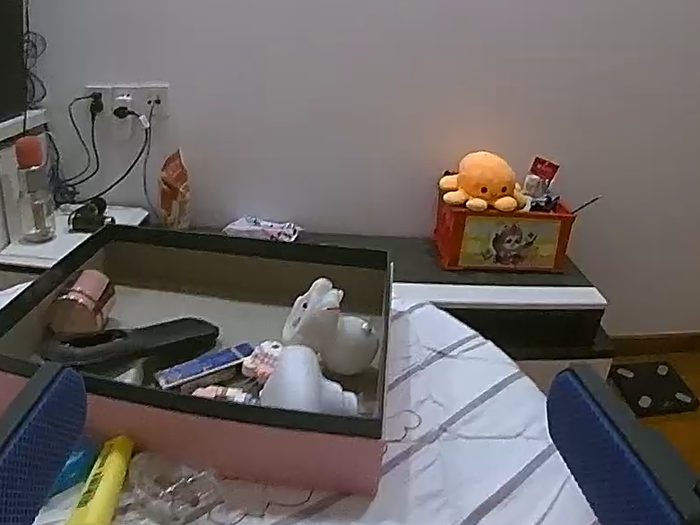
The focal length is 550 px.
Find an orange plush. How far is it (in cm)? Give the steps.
Position in the image: (485, 183)
Opposite edges: (479, 211), (481, 151)
Size in pixels = √((481 - 479)² + (211 - 151)²) = 60 px
True size ≈ 14.1 cm
Distance from the camera = focal length × true size / size in pixels = 550 × 14.1 / 60 = 129.2 cm
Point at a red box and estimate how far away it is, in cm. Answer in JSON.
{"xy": [490, 239], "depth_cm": 126.7}
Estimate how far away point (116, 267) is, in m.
0.517
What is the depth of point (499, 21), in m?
1.303
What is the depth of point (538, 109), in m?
1.374
